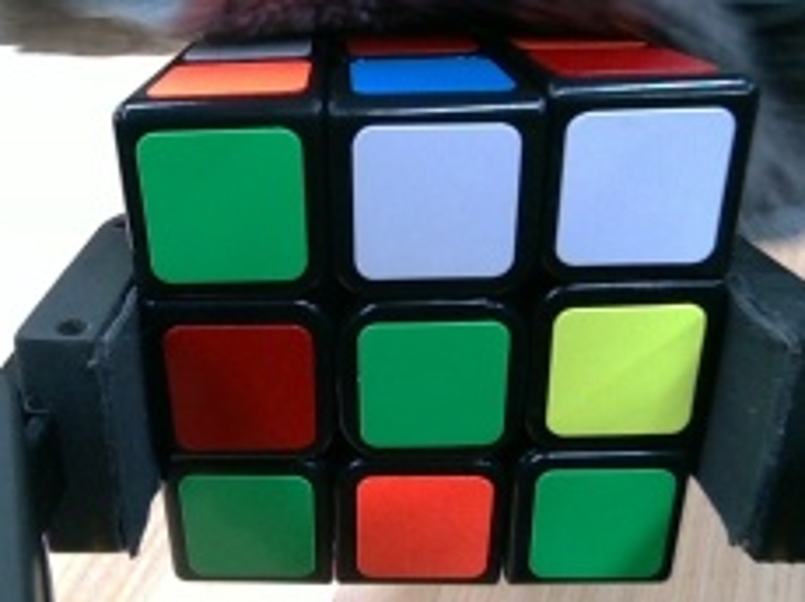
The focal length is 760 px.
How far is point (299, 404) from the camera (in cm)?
8.5
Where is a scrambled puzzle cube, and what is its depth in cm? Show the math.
Location: (428, 327)
Edge pixels: (145, 308), (722, 308)
Size in pixels = 722 - 145 = 577 px
Real size: about 6.1 cm
Distance = focal length * real size / size in pixels = 760 * 6.1 / 577 = 8.0 cm
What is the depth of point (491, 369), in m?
0.08
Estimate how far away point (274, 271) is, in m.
0.08
